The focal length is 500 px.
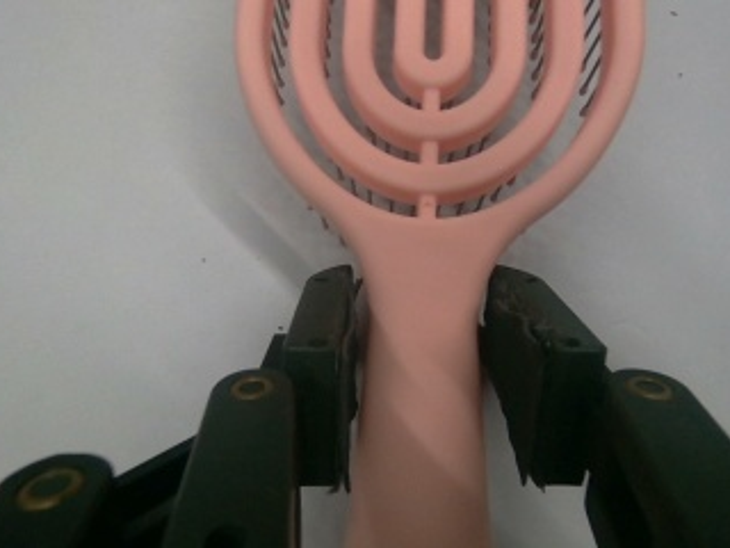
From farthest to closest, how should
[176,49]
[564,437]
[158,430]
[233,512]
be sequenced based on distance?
[176,49], [158,430], [564,437], [233,512]

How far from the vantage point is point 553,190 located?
86 millimetres

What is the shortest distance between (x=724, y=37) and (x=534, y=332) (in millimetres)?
124

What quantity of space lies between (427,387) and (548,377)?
2.2 centimetres

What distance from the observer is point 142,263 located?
0.113m

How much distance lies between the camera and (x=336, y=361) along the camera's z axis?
0.228 ft

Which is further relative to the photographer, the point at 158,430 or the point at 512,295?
the point at 158,430

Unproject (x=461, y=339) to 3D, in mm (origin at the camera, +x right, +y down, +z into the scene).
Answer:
(17, 11, 85)

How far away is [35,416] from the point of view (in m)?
0.105

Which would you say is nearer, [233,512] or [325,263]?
[233,512]

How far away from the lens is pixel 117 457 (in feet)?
0.342

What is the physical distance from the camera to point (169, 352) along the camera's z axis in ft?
0.359

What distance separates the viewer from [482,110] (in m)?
0.086

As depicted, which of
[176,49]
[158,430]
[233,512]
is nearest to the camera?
[233,512]

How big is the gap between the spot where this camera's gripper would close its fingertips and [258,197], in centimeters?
4.5

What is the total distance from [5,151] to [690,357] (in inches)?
6.62

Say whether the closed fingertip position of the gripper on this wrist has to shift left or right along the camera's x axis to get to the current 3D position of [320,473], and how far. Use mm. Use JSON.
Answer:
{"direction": "left", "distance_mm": 18}

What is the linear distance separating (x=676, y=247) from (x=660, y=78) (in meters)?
0.048

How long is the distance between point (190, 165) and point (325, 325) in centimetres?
6.6

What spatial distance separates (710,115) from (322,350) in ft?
0.420

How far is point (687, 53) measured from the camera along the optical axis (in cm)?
13.5

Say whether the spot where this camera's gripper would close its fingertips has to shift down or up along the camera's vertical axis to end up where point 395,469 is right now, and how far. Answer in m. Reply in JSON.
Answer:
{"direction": "down", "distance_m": 0.026}

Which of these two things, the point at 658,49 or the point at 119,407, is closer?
the point at 119,407

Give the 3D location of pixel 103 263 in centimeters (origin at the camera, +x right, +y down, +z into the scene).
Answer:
(-5.9, -0.2, 11.3)

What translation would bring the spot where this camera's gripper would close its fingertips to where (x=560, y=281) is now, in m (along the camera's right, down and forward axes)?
(0.035, -0.005, 0.005)

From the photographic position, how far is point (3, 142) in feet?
0.388

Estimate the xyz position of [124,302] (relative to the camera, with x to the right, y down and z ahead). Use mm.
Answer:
(-53, 6, 111)
